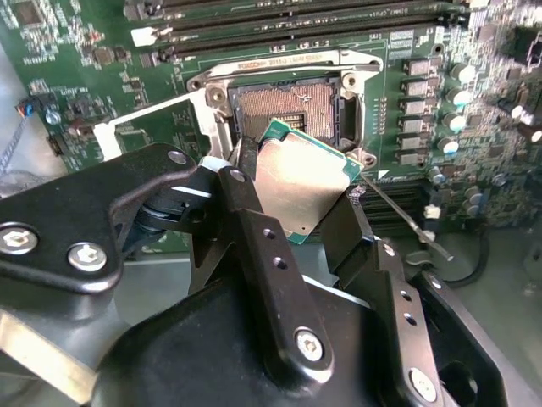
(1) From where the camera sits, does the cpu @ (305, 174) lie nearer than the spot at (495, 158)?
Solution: yes
